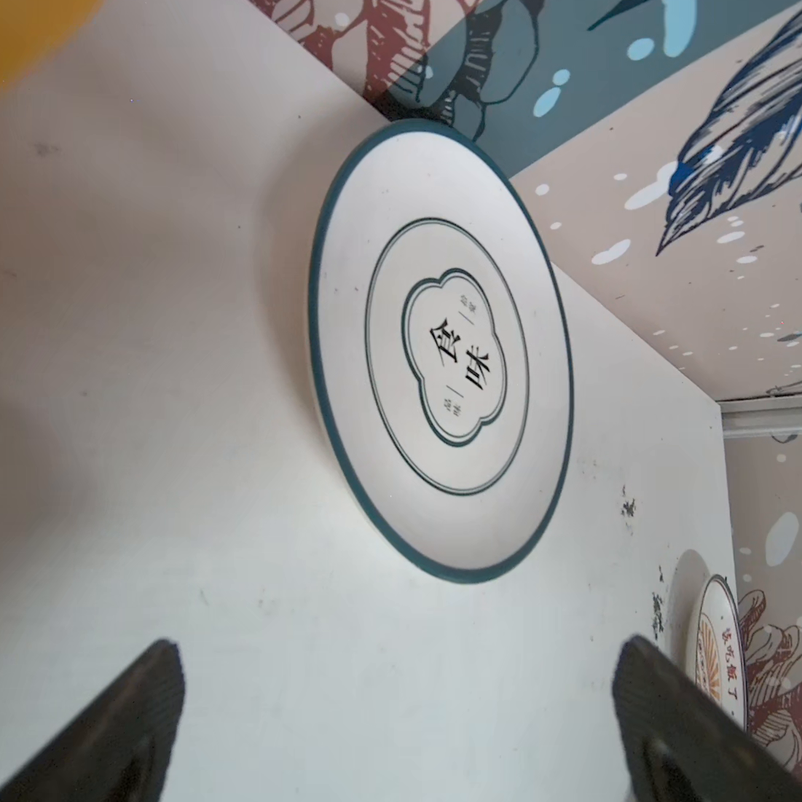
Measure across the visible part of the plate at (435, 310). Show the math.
Real size ≈ 17.1 cm
Edge pixels: (411, 120), (468, 581)
Apparent size = √((468 - 411)² + (581 - 120)²) = 465 px
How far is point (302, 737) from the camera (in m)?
0.150
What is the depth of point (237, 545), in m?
0.142
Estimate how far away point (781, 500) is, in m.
0.617
